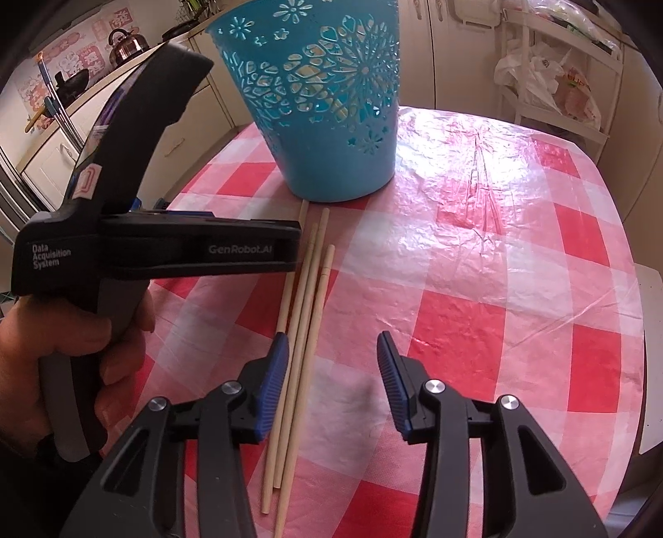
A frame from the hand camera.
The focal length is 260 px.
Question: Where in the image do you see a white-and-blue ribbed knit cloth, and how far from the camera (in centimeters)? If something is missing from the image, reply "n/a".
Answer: n/a

Question: Of point (178,131) and point (148,124), which sits deeper in the scene?
Answer: point (178,131)

Question: the depth at point (326,247)? Roughly is fine.
Answer: 18cm

Question: Can you measure the checked worktop @ (476,256) to point (386,382)? Roughly is fine. If something is missing from the image, reply "n/a".
Answer: 11cm

